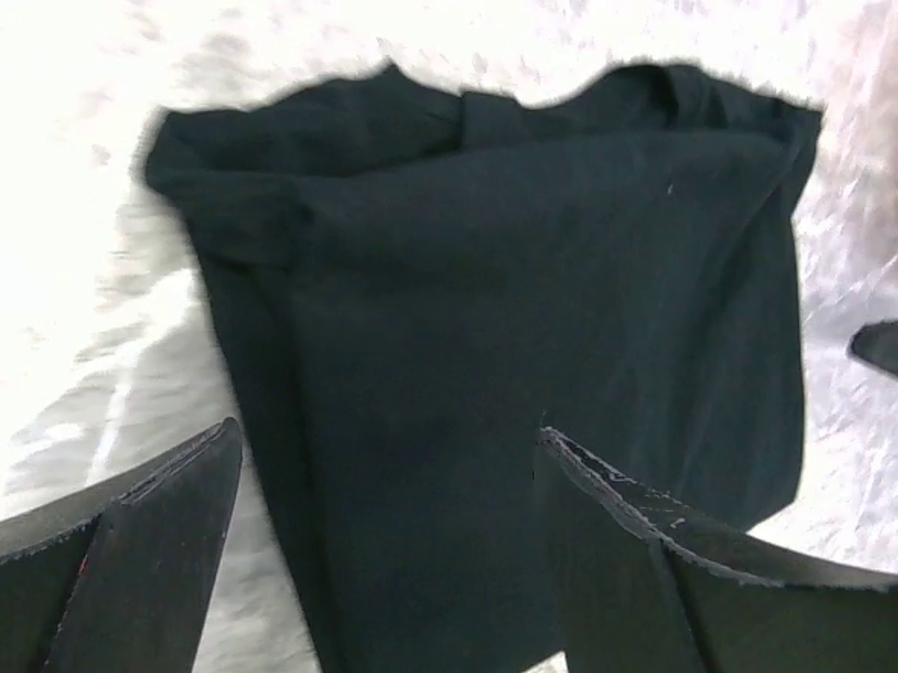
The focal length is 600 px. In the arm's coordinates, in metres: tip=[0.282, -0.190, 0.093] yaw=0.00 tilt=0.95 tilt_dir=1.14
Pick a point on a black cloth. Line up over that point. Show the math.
Black cloth: pixel (443, 274)
Spot straight below the gripper: (300, 412)
Error right in the picture: about 0.048 m
Error up in the picture: about 0.048 m
Picture right, in the arm's axes = (cos(yaw), sin(yaw)) = (cos(0.00), sin(0.00)) = (1.000, 0.000)
Picture up, in the arm's axes = (-sin(yaw), cos(yaw)) = (0.000, 1.000)
Move = error right * picture right + error up * picture up = 0.048 * (1.000, 0.000) + 0.048 * (0.000, 1.000) = (0.048, 0.048) m
Target = tip + move = (0.282, -0.190) + (0.048, 0.048) = (0.330, -0.142) m
Distance to move = sqrt(0.048^2 + 0.048^2) = 0.068 m
Lined up before the move (within 0.02 m)? 0.068 >= 0.02, so no
